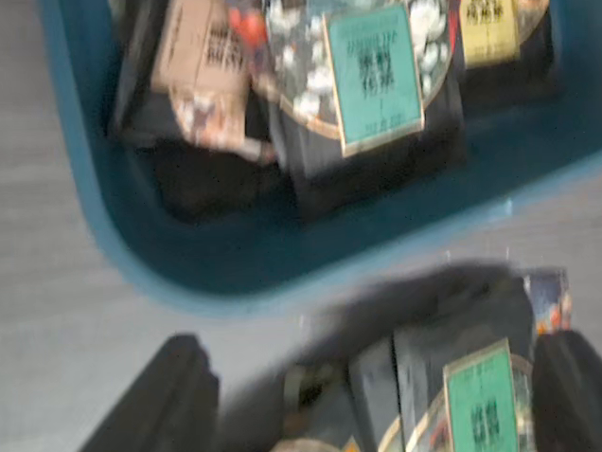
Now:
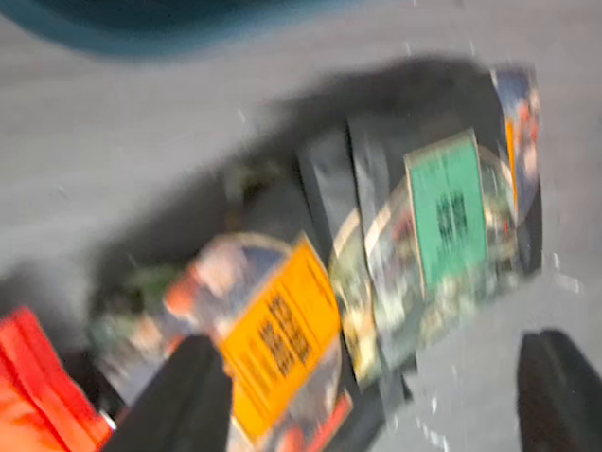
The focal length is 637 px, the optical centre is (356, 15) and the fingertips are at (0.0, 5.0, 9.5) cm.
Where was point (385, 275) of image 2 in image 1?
out of view
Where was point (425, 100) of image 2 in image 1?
[462, 311]
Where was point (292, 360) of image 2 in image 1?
out of view
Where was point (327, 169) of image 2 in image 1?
[374, 377]
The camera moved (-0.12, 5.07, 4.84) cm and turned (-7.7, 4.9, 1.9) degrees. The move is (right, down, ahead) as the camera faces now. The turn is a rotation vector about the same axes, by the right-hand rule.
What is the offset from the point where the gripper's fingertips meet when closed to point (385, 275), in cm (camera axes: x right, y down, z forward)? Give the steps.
Same point in image 1: out of view, so can't triangulate
Estimated depth ≈ 22.2 cm
Right of the camera ≈ 1.0 cm
Down from the camera ≈ 8.5 cm
Offset = (right, down, depth) - fingertips = (1.0, 8.5, 22.2) - (0.0, 5.0, 9.5) = (1.0, 3.5, 12.7) cm
Is that point where the fingertips would close? no
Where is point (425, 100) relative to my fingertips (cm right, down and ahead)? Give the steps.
Same point in image 1: (462, 311)
Lens distortion: small, but non-square pixels can throw off triangulation
Estimated depth ≈ 24.9 cm
Right of the camera ≈ 2.7 cm
Down from the camera ≈ 3.1 cm
Offset = (right, down, depth) - fingertips = (2.7, 3.1, 24.9) - (0.0, 5.0, 9.5) = (2.7, -1.9, 15.4) cm
Is that point where the fingertips would close? no
